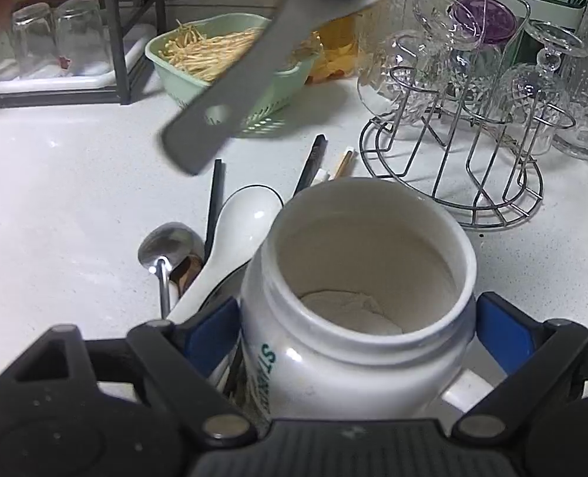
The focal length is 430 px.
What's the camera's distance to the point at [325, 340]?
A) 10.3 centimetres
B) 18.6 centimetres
A
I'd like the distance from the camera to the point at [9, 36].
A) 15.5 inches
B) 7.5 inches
A
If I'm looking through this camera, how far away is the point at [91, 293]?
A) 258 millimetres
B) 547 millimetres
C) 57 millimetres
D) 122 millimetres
A
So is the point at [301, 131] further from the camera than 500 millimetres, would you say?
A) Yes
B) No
B
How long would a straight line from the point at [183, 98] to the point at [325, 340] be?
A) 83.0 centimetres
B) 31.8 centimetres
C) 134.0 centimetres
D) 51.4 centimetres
B
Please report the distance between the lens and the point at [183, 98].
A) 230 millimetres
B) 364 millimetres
B
